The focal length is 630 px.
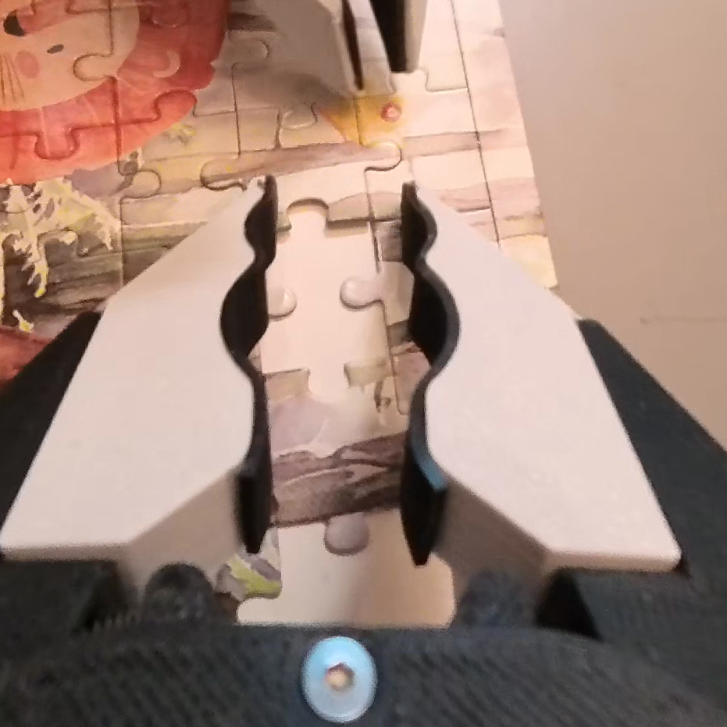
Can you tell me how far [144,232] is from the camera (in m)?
0.15

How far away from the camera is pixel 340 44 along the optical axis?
0.13m

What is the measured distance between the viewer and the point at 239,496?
0.243 feet

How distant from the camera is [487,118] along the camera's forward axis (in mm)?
160

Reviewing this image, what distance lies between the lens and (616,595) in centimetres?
6.6

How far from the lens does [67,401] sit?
8.0cm

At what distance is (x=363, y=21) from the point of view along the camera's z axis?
0.516ft

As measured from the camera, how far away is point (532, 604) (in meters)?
0.07

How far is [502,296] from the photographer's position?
0.321 feet
